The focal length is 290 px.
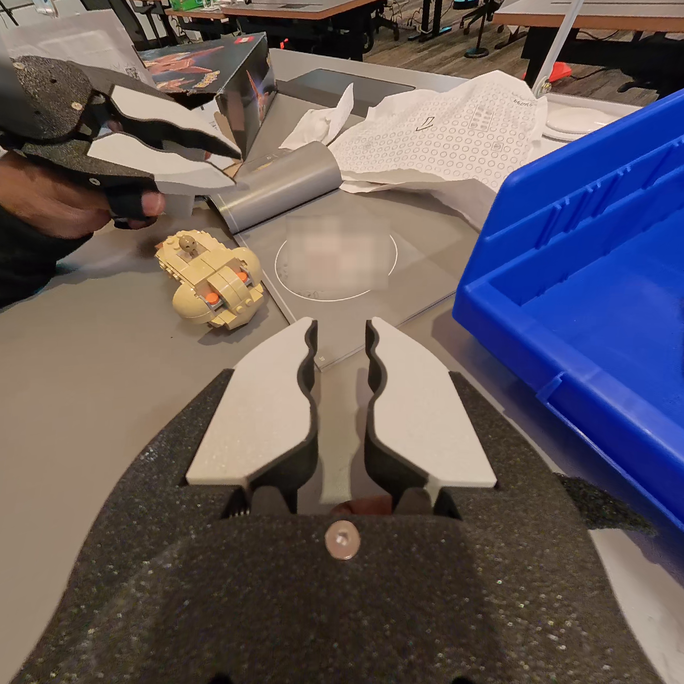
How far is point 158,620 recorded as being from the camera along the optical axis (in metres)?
0.04

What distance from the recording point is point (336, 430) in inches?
6.72

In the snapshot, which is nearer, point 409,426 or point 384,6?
point 409,426

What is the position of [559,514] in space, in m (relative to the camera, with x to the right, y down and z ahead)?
(0.044, 0.035, 0.058)

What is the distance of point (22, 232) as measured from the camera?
0.24 metres

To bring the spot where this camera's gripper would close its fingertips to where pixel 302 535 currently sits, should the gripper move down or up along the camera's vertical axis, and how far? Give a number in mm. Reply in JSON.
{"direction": "down", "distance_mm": 43}

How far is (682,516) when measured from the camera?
10.7 centimetres

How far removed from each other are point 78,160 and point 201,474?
24.4 centimetres

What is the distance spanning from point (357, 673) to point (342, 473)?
124 millimetres

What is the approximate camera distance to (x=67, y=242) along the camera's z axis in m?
0.26

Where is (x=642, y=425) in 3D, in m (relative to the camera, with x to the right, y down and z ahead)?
(0.112, 0.031, 0.107)

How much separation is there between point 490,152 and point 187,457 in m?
0.34

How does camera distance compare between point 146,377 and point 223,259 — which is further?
point 146,377

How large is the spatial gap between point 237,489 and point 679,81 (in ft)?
6.77

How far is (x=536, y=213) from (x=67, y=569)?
0.968ft

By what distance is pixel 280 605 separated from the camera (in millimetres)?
42

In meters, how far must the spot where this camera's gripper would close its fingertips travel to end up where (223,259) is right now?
0.10

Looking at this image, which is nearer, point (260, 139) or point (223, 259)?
point (223, 259)

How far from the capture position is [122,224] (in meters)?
0.27

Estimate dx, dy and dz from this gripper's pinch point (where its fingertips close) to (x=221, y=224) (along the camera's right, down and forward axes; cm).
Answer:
(-13.0, -11.7, 16.5)

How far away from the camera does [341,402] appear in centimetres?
18.0

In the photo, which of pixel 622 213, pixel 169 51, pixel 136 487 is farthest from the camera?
pixel 169 51

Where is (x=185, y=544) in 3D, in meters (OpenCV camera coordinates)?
(-0.027, 0.034, 0.049)

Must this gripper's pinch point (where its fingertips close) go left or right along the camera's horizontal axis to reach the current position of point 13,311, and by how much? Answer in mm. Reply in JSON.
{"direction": "left", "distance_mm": 312}

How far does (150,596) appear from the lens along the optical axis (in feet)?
0.14

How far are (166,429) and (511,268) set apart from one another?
0.574 ft

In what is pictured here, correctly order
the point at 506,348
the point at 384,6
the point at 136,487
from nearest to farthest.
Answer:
the point at 136,487, the point at 506,348, the point at 384,6
